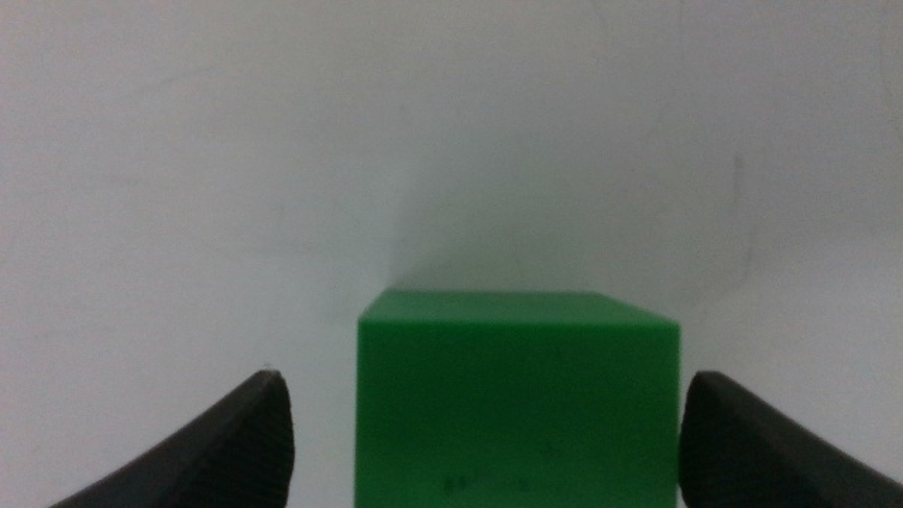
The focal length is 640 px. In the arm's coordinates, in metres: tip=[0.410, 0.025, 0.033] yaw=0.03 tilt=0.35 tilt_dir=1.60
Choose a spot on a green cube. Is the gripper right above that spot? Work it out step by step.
Green cube: pixel (518, 381)
Where the gripper would land: (487, 422)
Offset right in the image ≈ 0.004 m
Offset up in the image ≈ 0.012 m
Image right, in the arm's axes = (cos(yaw), sin(yaw)) = (cos(0.03), sin(0.03)) = (1.000, 0.030)
Image up, in the arm's axes = (-sin(yaw), cos(yaw)) = (-0.030, 1.000)
Move = offset right · image right + offset up · image up = 0.004 · (1.000, 0.030) + 0.012 · (-0.030, 1.000) = (0.004, 0.012) m
New position = tip + move = (0.410, 0.025) + (0.004, 0.012) = (0.414, 0.037) m
Distance to move = √(0.004² + 0.012²) = 0.013 m
Lined up (within 0.02 m)? 0.013 < 0.02, so yes
